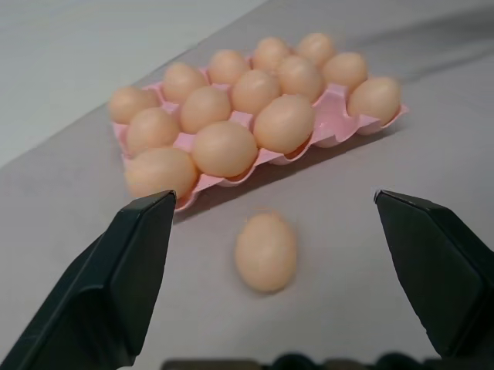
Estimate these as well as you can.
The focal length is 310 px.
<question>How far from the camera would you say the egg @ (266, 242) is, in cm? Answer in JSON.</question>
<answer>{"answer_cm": 16.5}</answer>
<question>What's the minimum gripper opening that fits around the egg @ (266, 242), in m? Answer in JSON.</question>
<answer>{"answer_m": 0.035}</answer>
